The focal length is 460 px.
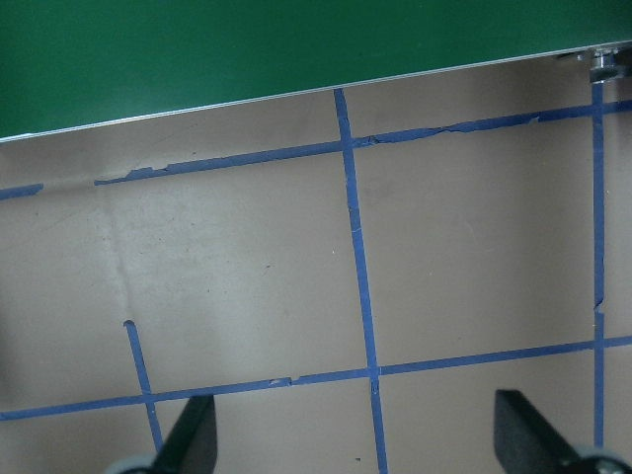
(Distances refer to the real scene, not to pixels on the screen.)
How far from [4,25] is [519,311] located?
0.522 m

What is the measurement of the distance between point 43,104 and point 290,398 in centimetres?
36.1

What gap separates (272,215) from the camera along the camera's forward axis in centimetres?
44.8

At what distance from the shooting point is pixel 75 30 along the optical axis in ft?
1.142

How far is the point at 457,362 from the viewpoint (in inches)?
19.08

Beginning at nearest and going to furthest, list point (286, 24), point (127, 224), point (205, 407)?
1. point (205, 407)
2. point (286, 24)
3. point (127, 224)

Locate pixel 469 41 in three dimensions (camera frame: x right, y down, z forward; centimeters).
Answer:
(11.5, -14.9, 34.7)

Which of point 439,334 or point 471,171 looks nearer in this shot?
point 471,171

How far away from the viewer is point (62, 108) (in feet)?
1.180

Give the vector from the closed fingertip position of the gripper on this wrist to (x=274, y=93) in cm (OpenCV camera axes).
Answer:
(-4.6, -17.1, 19.8)

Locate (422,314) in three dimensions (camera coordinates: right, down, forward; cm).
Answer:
(10.8, 7.8, 47.2)

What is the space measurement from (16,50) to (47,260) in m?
0.202

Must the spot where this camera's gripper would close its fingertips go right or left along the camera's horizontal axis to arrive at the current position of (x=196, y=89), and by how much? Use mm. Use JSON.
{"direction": "left", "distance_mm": 107}

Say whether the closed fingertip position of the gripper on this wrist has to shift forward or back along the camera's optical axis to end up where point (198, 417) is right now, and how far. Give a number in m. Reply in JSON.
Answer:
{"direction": "back", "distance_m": 0.031}

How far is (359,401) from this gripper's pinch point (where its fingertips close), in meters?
0.357

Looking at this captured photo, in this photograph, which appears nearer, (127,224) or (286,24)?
(286,24)

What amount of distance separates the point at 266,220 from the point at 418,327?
0.191 m

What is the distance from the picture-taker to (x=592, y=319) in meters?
0.473

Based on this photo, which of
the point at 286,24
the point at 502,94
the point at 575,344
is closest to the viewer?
the point at 286,24

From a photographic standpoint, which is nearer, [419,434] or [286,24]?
[286,24]

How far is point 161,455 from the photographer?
0.113 meters

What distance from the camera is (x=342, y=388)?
0.492 m

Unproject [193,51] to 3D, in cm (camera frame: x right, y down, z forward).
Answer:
(-9.5, -14.3, 35.1)

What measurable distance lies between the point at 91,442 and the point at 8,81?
380mm

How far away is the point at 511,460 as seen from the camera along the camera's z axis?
0.436 ft

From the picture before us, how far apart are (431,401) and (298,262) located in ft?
0.692

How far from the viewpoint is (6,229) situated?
45.1cm
